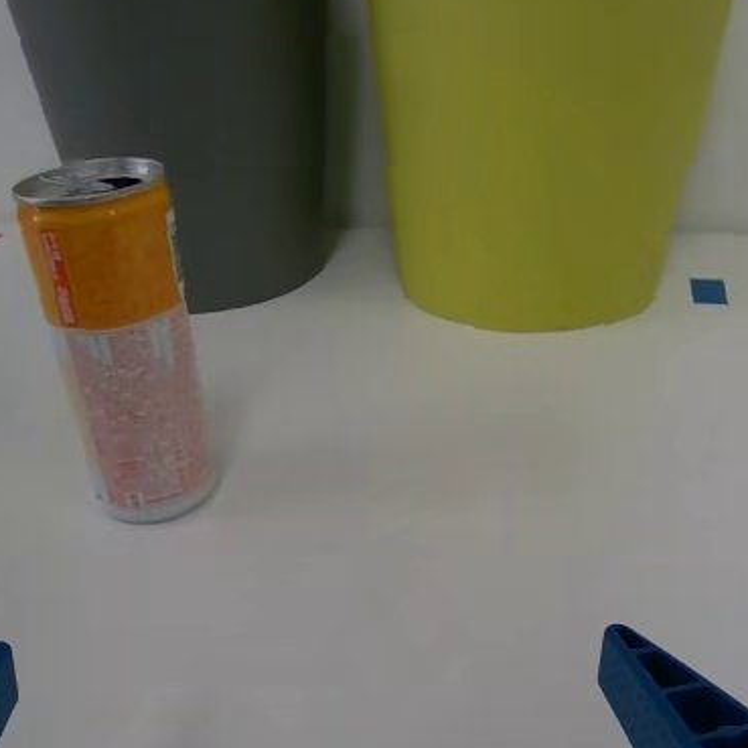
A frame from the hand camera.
Length of the can at column 128, row 347 (longest side)?
(1) 137 millimetres
(2) 221 millimetres
Answer: (1)
Give me the width of the can at column 128, row 347, please.
(1) 28 millimetres
(2) 47 millimetres
(3) 17 millimetres
Answer: (2)
quick check: the can at column 128, row 347 or the gray bin at column 171, row 84 closer to cam?
(1) the gray bin
(2) the can
Answer: (2)
How distant is the can at column 128, row 347 from the gray bin at column 171, row 84?
(1) 211 millimetres
(2) 63 millimetres
(3) 35 millimetres
(4) 116 millimetres
Answer: (1)
